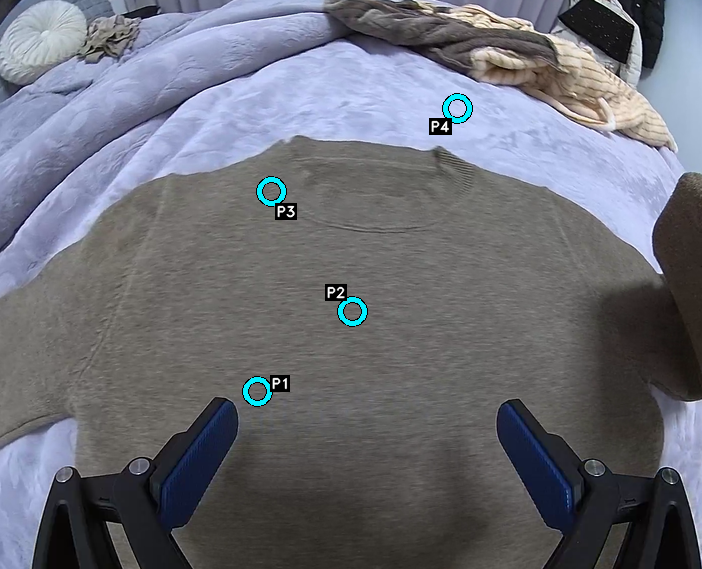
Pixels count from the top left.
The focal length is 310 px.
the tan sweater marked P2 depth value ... 178 mm
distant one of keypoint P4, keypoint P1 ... keypoint P4
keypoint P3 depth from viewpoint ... 214 mm
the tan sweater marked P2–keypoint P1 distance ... 70 mm
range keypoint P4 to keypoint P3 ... 239 mm
